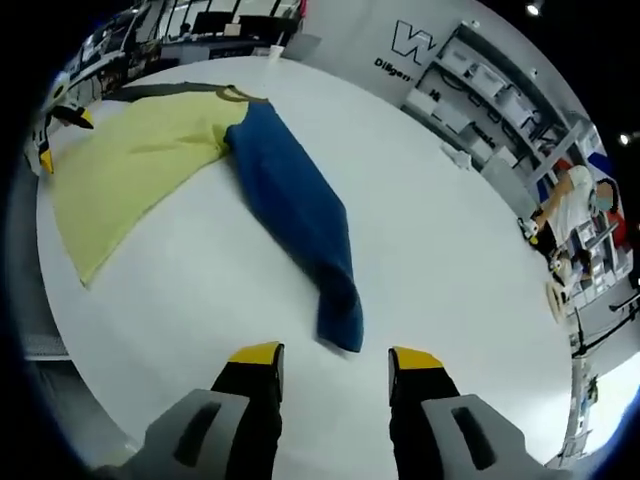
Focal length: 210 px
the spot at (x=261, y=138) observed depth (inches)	10.2
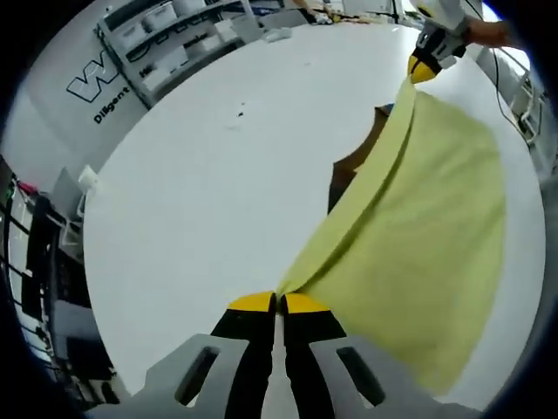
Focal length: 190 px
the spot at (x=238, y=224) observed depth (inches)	6.8
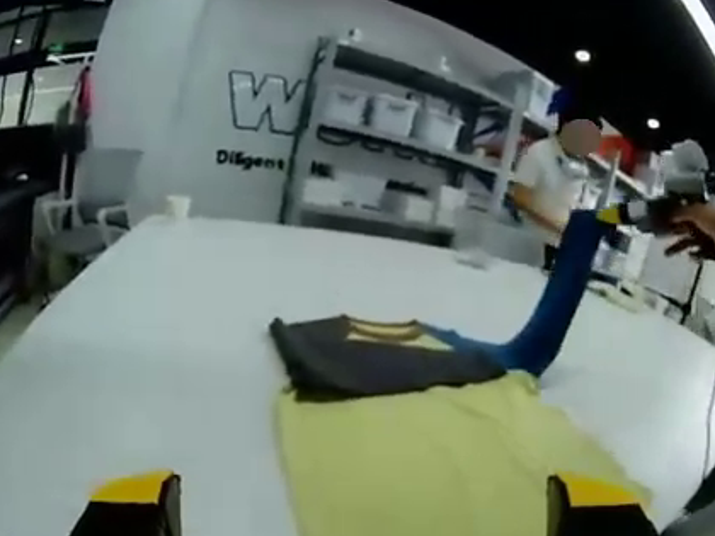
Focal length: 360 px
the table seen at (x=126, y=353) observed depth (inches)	13.3
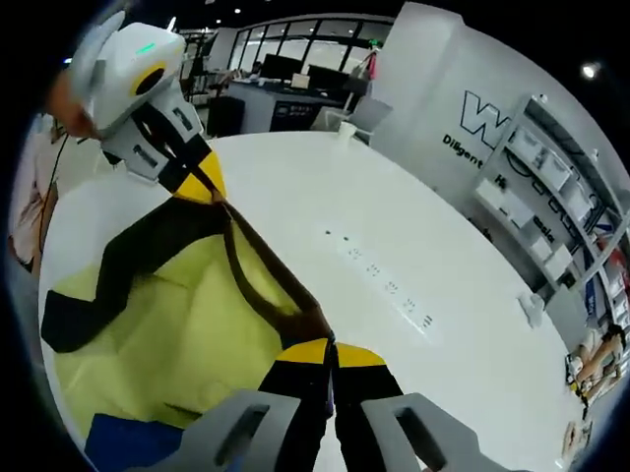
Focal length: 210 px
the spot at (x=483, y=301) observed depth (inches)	14.9
